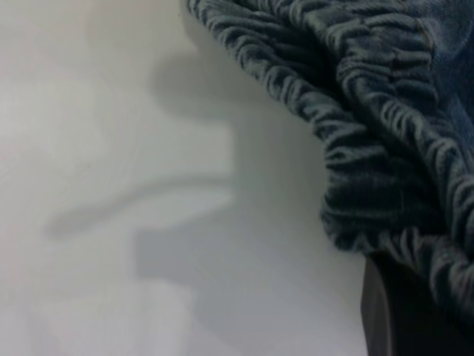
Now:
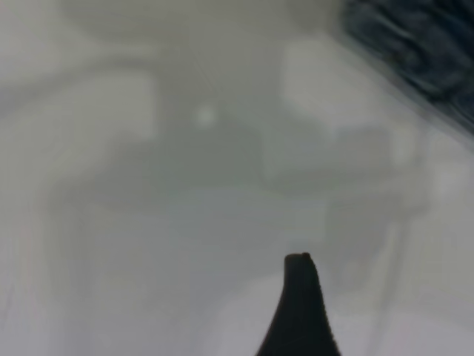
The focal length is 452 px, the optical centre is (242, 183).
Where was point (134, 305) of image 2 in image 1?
out of view
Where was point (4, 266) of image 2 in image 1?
out of view
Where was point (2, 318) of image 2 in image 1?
out of view
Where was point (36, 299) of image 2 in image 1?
out of view
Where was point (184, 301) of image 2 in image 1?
out of view
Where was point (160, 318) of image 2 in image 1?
out of view
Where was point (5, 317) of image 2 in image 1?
out of view
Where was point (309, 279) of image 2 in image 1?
on the gripper
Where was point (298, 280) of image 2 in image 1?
on the gripper
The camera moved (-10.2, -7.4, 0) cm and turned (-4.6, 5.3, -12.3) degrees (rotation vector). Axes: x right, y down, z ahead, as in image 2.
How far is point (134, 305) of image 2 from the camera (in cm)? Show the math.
Same point in image 1: out of view, so can't triangulate
Depth by eye: about 16.4 cm
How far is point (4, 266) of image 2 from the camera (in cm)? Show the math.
Same point in image 1: out of view, so can't triangulate
Depth by eye: about 15.6 cm
